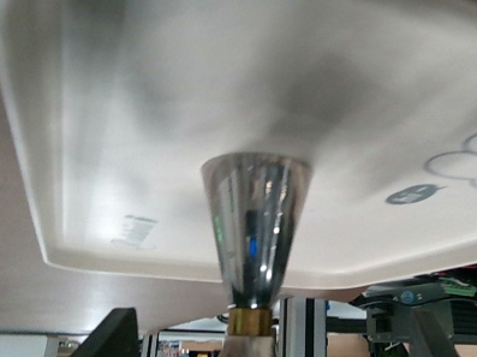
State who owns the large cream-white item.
The photo can't tell me who owns it.
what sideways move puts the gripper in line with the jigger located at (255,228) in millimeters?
left by 6
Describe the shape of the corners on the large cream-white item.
rounded
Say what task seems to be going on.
handling a metal jigger
